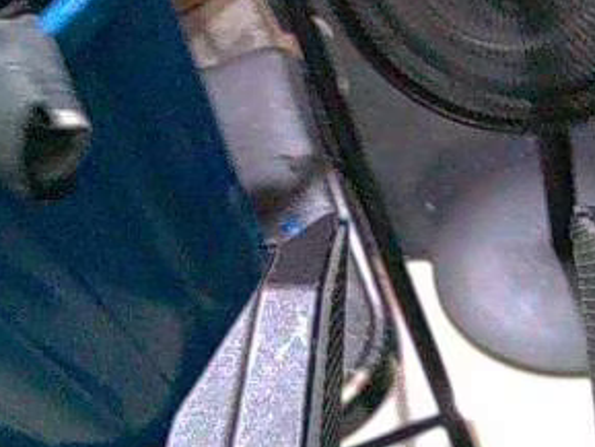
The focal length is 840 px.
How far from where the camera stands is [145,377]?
530 millimetres

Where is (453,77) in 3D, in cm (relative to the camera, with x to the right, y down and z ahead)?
(14.6, -13.7, 76.0)

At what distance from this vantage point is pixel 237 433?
0.076 meters

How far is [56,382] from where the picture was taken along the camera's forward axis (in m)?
0.496

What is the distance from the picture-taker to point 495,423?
884mm

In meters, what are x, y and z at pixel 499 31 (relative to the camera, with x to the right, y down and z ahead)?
(0.180, -0.171, 0.720)

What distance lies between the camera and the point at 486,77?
744 millimetres

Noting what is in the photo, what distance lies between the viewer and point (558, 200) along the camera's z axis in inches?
37.48

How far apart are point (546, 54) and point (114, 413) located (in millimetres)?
456

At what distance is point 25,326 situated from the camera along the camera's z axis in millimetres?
451

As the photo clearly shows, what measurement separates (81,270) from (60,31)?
14.3cm

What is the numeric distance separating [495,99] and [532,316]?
0.969 feet

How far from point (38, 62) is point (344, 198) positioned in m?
0.365

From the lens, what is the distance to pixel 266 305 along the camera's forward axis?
0.287 ft

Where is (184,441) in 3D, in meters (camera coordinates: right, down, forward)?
(-0.010, 0.019, 0.077)

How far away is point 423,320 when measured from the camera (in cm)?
69.9

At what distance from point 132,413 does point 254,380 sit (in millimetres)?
481

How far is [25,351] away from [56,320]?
0.026 m
